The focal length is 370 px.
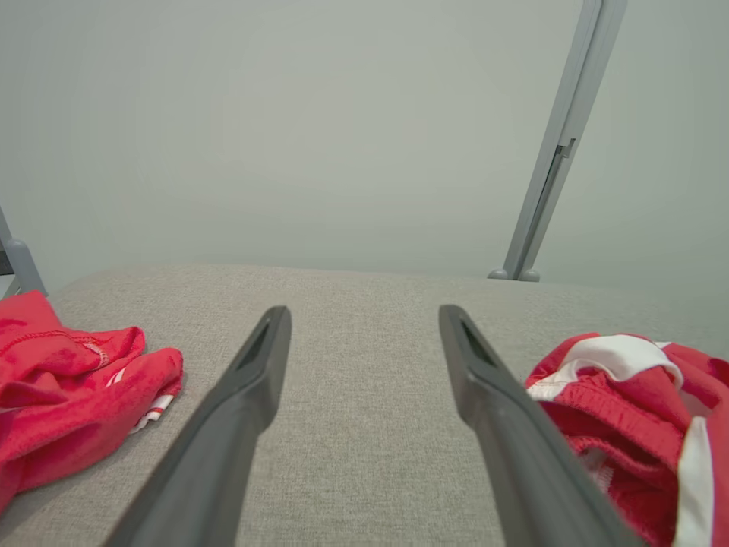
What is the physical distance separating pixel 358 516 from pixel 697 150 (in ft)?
2.767

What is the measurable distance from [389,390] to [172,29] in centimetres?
61.2

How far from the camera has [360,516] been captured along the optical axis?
190 mm

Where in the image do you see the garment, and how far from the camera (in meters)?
(724, 425), 0.176 meters

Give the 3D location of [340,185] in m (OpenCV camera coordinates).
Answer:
(-0.042, -0.157, 0.676)

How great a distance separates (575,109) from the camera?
0.626 m

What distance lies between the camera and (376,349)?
12.16 inches

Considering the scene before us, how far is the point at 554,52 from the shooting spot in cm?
58.0

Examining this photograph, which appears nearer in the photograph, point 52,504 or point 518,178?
point 52,504

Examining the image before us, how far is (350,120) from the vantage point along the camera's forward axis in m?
0.624

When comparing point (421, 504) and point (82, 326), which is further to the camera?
point (82, 326)

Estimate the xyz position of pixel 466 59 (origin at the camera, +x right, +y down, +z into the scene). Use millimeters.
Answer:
(159, -333, 583)

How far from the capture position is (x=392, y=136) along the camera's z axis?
0.638 meters

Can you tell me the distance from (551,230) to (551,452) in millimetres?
763

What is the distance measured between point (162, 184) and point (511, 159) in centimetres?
61.9

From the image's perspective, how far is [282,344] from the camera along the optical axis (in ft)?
0.306

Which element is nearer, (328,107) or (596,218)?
(328,107)

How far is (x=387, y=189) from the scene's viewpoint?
0.681 metres
